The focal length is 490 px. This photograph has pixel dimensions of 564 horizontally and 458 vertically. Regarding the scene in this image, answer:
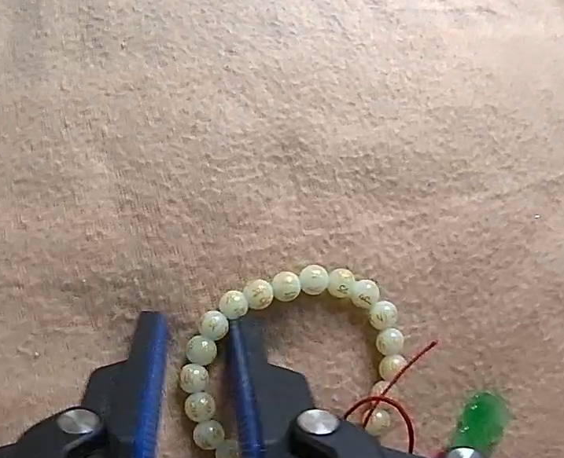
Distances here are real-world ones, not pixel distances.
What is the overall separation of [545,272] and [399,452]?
0.336ft

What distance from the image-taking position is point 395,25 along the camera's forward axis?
168mm

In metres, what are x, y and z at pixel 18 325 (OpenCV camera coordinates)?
(-0.064, 0.025, 0.105)

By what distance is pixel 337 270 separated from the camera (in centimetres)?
12.8

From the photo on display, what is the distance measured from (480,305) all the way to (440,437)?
4.1 centimetres

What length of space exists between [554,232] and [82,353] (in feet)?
0.518

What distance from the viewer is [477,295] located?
0.140 m

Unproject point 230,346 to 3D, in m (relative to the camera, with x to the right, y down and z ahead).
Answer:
(-0.012, 0.028, 0.114)

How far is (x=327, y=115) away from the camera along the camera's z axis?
0.147m

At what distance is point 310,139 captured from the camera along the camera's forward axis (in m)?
0.142

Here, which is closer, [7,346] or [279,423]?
[279,423]

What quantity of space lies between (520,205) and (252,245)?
0.097 m

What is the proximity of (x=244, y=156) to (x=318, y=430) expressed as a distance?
0.081 meters

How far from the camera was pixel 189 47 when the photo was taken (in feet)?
0.469

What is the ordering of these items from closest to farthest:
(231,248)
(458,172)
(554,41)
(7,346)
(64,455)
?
(64,455) < (7,346) < (231,248) < (458,172) < (554,41)

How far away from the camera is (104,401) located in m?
0.083

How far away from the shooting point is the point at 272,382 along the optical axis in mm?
93

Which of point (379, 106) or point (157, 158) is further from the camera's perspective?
point (379, 106)

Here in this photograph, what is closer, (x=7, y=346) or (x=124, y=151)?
(x=7, y=346)

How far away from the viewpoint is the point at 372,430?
0.119 metres

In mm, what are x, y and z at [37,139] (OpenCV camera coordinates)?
(-67, -25, 121)

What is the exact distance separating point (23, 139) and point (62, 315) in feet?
0.169

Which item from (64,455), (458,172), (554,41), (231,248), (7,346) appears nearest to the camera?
(64,455)
